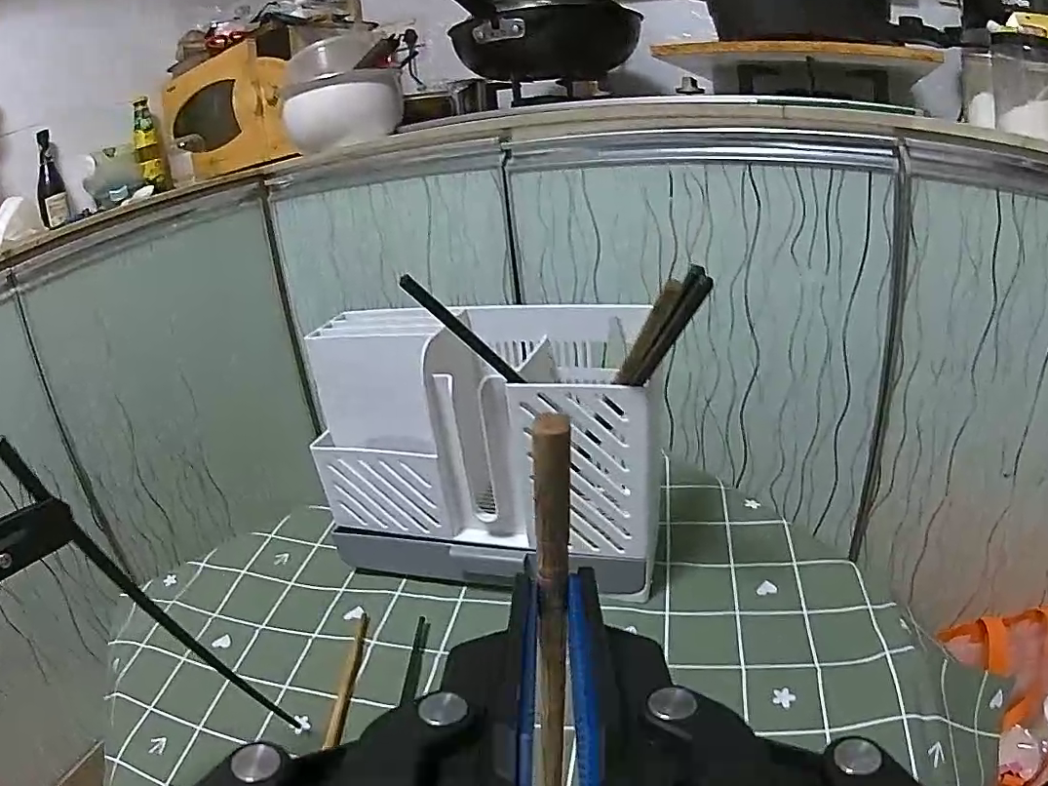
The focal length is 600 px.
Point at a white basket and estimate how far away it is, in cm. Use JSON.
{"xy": [424, 452], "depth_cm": 39.7}
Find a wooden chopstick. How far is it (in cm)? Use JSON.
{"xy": [359, 637], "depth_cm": 38.2}
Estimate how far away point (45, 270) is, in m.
0.54
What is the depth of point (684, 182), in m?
0.58
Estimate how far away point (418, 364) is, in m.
0.37
